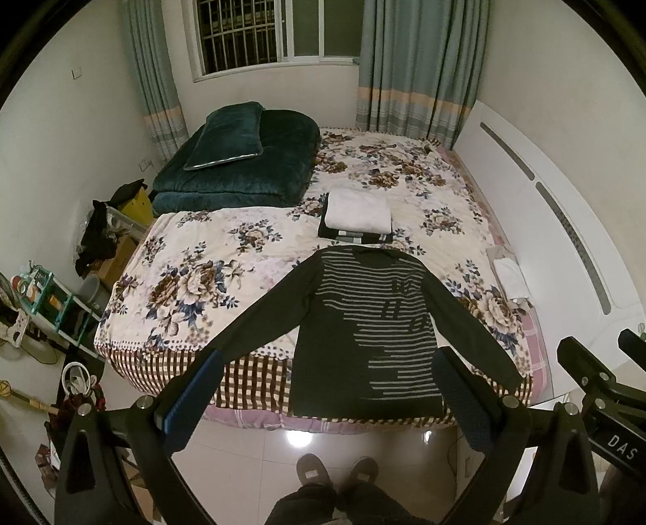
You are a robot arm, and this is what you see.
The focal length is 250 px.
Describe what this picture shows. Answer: A dark long-sleeved top with light stripes is spread out on a flowery bed in a small room, with folded green bedding near the window and two black gripper arms in the foreground.
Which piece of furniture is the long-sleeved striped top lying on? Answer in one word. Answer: Bed
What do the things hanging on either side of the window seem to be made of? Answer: Fabric
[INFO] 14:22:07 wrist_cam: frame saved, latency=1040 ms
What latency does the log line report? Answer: The log line reports a latency of 1040 ms.
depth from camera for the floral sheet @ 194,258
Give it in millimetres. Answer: roughly 901 mm
